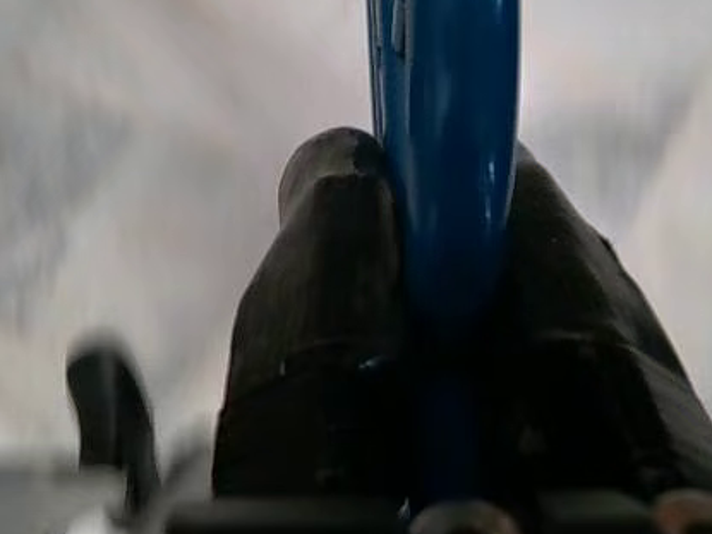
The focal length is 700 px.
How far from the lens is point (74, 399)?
564mm

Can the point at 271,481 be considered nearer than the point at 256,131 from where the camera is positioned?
Yes

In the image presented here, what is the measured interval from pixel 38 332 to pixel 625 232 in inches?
22.14

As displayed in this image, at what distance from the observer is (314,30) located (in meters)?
0.633

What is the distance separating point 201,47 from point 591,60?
36.3cm

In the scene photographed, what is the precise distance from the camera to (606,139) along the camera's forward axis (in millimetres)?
619

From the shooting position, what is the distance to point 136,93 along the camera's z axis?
0.658 m

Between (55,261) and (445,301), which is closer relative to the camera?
(445,301)

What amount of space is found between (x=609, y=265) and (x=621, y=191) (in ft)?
1.952

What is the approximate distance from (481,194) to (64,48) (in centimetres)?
71.3

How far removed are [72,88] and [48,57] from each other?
0.143 ft

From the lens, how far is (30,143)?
2.220 ft

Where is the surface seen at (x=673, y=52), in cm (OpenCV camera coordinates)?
(28.4, -19.2, 60.8)

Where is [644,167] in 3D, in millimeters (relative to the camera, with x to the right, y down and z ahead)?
(258, -90, 617)

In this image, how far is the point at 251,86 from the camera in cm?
64.3

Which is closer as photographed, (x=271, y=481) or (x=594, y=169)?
(x=271, y=481)

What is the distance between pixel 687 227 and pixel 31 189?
0.618 meters

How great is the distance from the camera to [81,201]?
0.669m

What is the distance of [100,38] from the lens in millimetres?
663

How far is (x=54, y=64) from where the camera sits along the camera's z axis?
0.672m

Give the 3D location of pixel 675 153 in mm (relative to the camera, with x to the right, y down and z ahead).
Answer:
(284, -102, 614)
